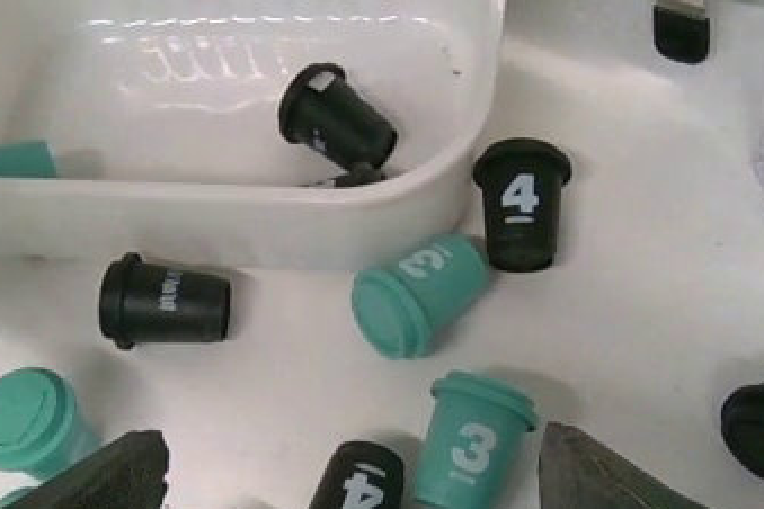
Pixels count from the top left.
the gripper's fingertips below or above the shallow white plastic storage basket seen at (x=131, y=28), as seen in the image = Below.
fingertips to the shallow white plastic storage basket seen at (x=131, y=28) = 14 inches.
